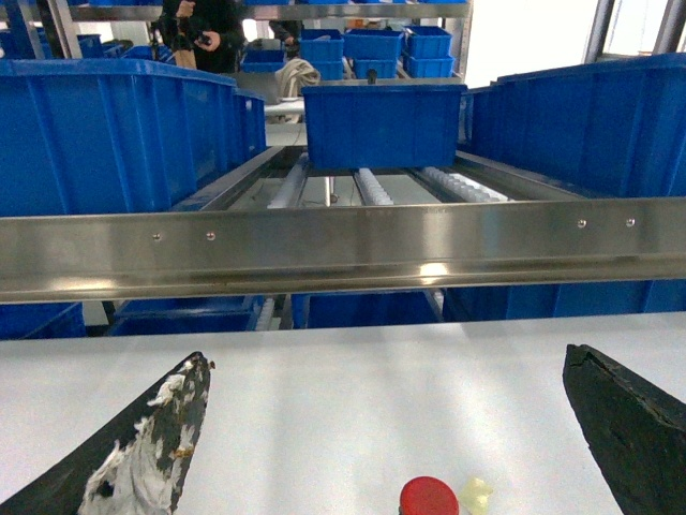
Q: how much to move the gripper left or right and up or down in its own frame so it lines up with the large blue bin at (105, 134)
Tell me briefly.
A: Shift 254 millimeters to the left and 35 millimeters down.
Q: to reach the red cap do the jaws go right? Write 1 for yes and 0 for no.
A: 1
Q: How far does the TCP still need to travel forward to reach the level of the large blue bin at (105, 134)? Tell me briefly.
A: 366 millimeters from the fingertips.
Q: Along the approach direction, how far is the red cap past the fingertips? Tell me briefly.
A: I'd say 93 millimeters.
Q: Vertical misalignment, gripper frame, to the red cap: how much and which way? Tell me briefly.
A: A correction of 205 millimeters down.
